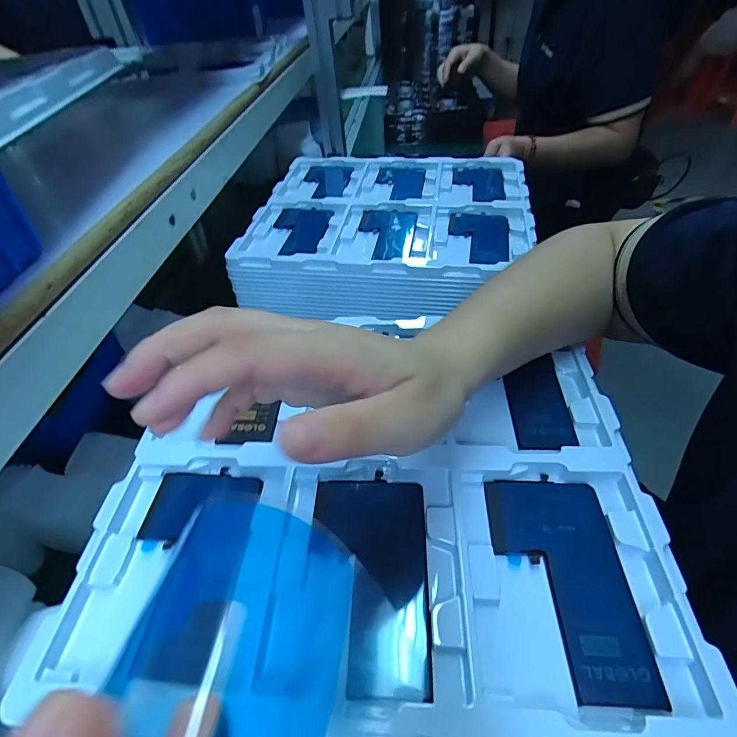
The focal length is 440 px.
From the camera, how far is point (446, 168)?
607 millimetres

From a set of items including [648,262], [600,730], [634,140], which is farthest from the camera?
[634,140]

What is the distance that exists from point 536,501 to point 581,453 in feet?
0.146

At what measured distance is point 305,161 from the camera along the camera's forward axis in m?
0.635

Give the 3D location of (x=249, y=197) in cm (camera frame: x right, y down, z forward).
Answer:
(-26.3, -37.7, 96.7)

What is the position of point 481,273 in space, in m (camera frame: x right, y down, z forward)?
(0.109, -0.092, 0.423)

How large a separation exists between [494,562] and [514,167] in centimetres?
52.4

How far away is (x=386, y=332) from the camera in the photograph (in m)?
0.376

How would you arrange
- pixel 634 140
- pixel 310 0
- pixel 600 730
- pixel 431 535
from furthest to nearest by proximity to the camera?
pixel 634 140
pixel 310 0
pixel 431 535
pixel 600 730

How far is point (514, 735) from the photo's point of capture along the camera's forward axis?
0.181 metres

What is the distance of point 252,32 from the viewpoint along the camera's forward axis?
2.533ft

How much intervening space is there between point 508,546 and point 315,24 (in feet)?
3.019

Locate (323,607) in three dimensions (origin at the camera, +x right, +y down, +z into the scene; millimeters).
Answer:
(-24, 125, 229)

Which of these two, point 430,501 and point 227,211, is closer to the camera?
point 430,501

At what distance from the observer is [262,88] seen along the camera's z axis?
570 mm

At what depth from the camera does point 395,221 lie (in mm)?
536

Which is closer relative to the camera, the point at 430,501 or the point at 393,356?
the point at 393,356

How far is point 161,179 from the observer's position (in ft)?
1.156

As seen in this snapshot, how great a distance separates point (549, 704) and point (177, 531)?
0.211 meters

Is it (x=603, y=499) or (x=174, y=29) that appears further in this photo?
(x=174, y=29)

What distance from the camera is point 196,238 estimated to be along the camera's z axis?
1.090m

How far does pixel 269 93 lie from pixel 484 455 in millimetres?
582

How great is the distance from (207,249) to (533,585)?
1.099m
